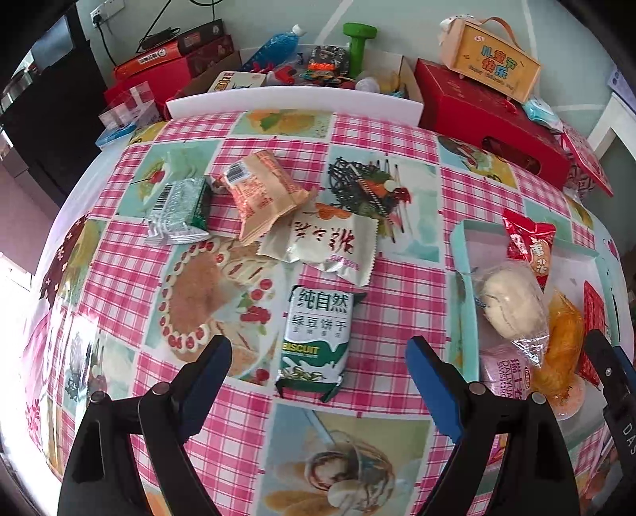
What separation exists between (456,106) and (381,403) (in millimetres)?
406

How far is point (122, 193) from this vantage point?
22.6 centimetres

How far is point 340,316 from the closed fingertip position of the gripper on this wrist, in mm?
28

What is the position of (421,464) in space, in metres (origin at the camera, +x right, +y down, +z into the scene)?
(0.079, 0.145, 0.130)

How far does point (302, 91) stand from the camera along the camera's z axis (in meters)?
0.26

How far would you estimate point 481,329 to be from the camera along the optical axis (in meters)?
0.16

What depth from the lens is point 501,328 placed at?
0.14 m

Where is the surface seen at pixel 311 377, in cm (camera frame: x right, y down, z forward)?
(-0.3, 6.3, 13.8)

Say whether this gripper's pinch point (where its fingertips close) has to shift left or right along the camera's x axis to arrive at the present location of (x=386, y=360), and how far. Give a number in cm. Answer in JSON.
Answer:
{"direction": "right", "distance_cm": 5.1}

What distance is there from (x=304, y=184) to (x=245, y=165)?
0.198 ft

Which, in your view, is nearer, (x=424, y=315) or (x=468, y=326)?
(x=468, y=326)

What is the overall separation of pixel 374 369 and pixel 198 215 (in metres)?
0.19

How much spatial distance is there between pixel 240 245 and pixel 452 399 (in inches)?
7.46

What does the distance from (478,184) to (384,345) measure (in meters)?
0.21

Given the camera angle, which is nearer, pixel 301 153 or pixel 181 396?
pixel 181 396

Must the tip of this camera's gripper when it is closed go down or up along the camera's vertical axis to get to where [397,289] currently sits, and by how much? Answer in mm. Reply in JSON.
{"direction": "up", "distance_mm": 21}

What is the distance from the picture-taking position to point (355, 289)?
0.19 meters

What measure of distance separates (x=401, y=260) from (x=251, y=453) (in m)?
0.19

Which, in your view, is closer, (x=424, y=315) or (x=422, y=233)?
(x=424, y=315)

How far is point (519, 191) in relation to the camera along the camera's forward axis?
0.22 metres

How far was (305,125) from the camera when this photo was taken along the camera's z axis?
9.70 inches

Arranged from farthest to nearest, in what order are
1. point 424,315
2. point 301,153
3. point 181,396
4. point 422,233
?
point 301,153
point 422,233
point 424,315
point 181,396

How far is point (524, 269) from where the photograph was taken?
0.14m

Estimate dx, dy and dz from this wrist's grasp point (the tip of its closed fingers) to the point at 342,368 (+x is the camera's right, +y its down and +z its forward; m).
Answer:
(0.016, 0.023, 0.009)

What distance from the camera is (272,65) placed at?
0.38 meters

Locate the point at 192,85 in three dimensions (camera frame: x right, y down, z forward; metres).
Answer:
(-0.239, -0.360, 0.317)

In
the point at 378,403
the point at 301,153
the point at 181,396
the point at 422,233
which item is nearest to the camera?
the point at 181,396
